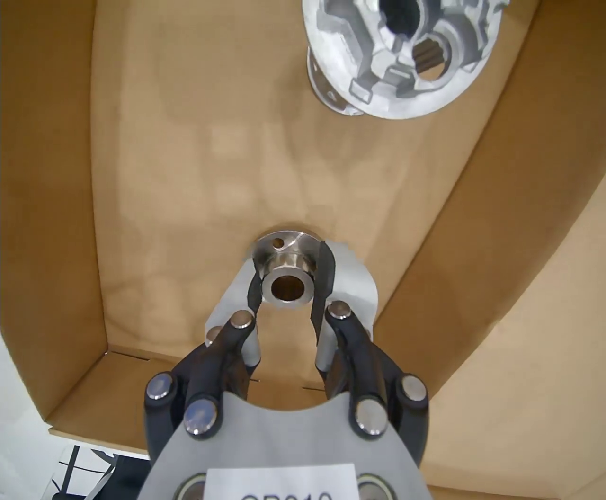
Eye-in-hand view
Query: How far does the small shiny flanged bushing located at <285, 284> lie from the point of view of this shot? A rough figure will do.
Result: 0.14 meters
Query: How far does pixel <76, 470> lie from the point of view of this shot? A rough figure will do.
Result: 1.18 meters
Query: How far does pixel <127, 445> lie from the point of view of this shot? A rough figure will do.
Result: 0.13 meters
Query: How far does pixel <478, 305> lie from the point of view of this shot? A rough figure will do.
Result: 0.11 meters
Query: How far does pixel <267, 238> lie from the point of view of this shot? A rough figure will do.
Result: 0.13 meters
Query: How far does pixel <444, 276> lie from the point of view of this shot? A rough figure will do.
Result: 0.13 meters
